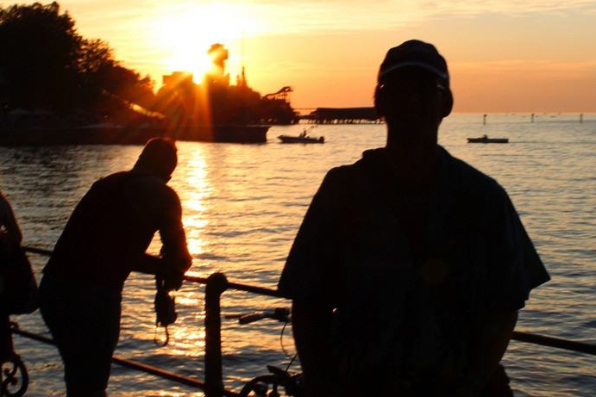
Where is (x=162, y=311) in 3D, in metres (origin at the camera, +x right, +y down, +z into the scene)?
(-0.70, 0.59, 4.56)

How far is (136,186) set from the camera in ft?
13.2

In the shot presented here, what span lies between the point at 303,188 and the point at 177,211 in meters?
65.4

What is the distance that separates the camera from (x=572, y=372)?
51.4 feet

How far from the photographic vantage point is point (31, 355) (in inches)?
615

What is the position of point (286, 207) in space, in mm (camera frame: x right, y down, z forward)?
(-696, 539, 54640)

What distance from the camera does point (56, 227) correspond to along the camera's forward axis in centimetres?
4075

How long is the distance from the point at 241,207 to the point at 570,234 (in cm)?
2291

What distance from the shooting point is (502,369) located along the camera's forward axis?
8.68 ft

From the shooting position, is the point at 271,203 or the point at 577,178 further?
the point at 577,178

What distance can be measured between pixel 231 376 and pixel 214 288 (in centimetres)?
1041

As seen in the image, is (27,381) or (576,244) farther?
(576,244)

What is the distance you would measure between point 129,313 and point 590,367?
10.5 m

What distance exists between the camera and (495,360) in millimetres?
2444

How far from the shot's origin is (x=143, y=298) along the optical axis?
22691mm

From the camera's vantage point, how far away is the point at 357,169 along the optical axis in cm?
253

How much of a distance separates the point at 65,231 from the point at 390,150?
2224 millimetres

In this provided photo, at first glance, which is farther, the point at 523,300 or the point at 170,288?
the point at 170,288

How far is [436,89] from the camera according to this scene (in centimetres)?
248

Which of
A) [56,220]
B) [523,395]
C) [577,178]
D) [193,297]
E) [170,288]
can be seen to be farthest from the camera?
[577,178]

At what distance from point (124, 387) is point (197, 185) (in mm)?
61452

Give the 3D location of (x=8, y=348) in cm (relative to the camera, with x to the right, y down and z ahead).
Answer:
(-176, 91, 537)

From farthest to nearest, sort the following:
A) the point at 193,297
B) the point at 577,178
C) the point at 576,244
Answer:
the point at 577,178 → the point at 576,244 → the point at 193,297
